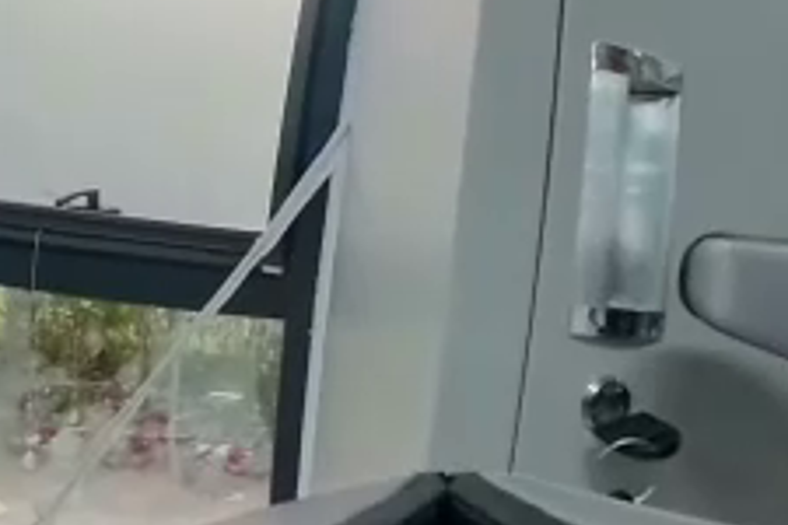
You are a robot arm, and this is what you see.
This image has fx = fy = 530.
What's the span of the handle along its longest direction?
10.4 centimetres
How much is the distance from the handle located at column 628, row 190 to the lock located at column 628, row 435?
8.5 centimetres
What is the depth value of the handle?
18.3 centimetres
